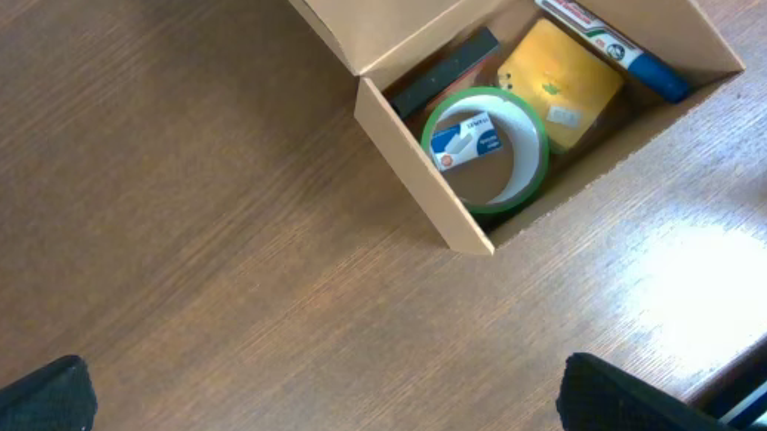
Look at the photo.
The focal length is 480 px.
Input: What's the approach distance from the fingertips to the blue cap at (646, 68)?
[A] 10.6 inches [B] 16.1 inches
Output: [A]
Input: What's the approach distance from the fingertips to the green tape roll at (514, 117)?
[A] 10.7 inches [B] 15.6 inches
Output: [A]
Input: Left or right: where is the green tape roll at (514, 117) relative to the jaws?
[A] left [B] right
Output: [B]
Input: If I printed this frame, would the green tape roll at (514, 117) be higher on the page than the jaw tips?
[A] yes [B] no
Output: [A]
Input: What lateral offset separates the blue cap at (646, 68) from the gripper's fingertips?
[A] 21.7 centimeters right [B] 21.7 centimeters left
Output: [A]
